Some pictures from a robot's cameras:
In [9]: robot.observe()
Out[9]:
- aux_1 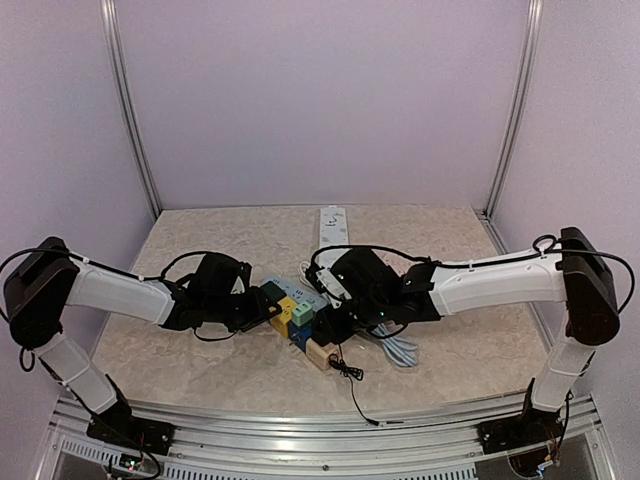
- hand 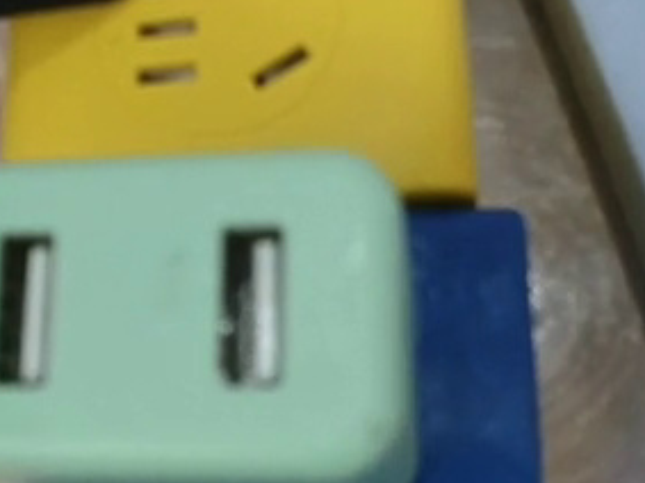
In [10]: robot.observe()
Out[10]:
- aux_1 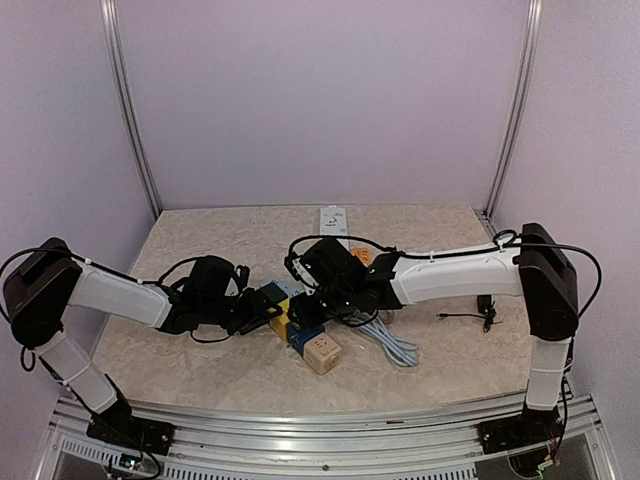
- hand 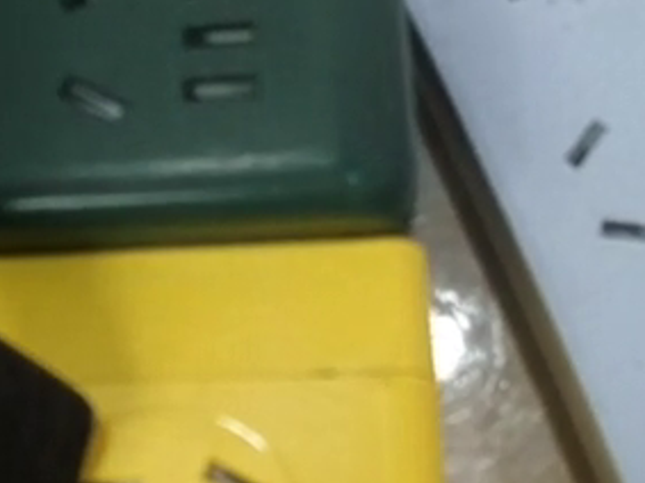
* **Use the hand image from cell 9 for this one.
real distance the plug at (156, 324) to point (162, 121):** 56mm
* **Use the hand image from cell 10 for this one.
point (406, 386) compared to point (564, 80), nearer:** Point (406, 386)
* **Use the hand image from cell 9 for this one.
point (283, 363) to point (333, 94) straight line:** 57mm
